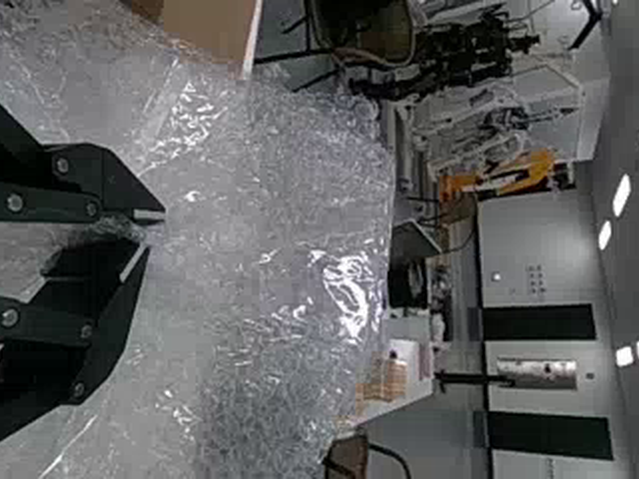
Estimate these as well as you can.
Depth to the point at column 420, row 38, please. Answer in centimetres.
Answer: 292 cm.
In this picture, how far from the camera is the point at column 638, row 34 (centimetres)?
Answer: 522 cm.
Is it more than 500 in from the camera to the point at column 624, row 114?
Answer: No.
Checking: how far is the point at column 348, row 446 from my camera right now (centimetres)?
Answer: 180 cm.
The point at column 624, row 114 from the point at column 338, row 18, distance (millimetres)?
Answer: 6059 mm.
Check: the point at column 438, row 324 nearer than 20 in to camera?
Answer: No.
